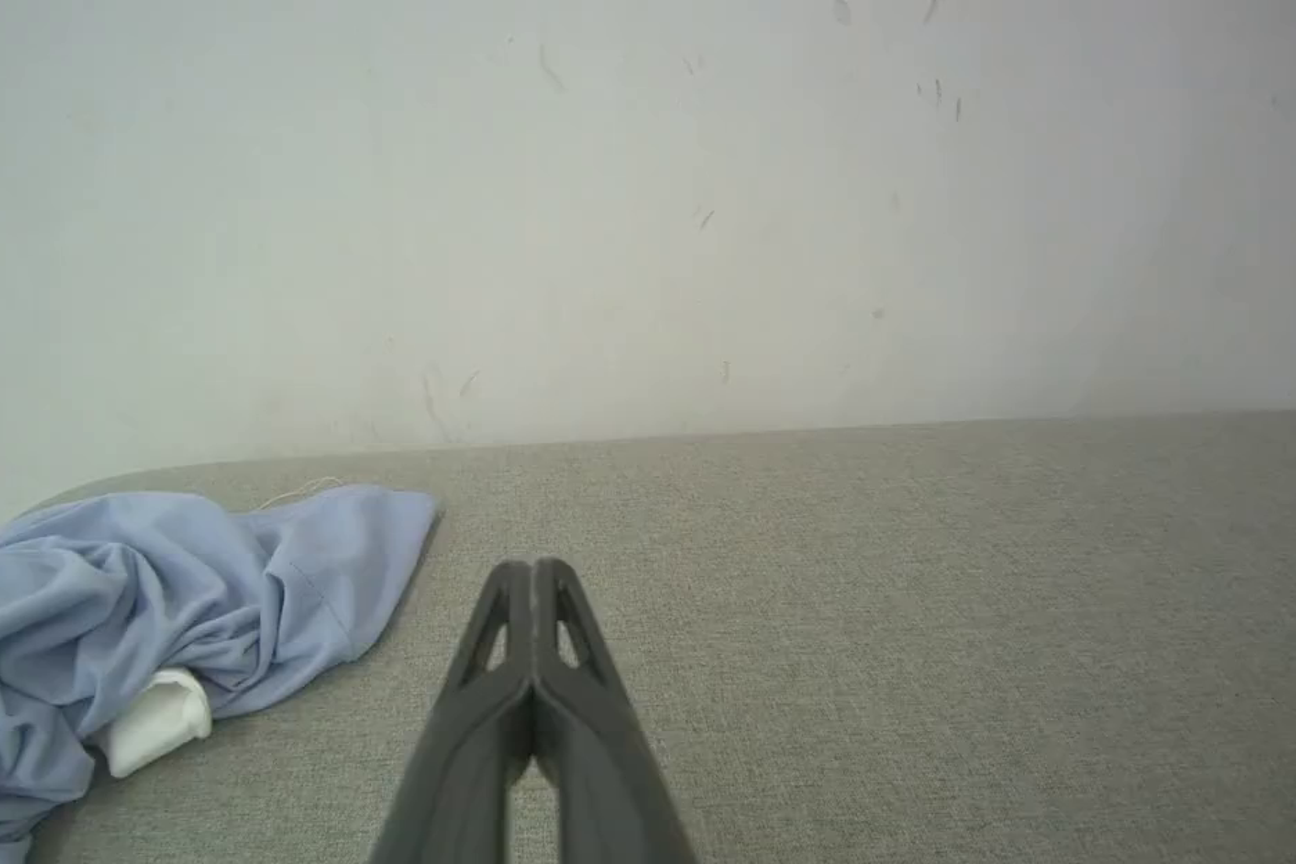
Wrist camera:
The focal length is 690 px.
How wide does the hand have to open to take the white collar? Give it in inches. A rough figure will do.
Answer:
1 in
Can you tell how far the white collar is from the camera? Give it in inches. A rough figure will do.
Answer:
10 in
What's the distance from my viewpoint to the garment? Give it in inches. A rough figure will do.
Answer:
9 in
